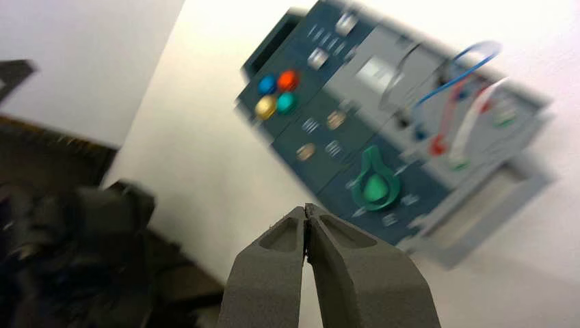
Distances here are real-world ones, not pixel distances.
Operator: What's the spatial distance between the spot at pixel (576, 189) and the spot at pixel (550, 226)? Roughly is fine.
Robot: 5cm
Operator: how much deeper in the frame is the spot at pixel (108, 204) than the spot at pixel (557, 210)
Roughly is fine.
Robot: 12cm
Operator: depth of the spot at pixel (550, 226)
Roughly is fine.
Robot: 30cm
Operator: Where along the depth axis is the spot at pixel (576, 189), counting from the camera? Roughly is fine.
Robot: 30cm
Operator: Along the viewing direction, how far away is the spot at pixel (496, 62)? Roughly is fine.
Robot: 36cm
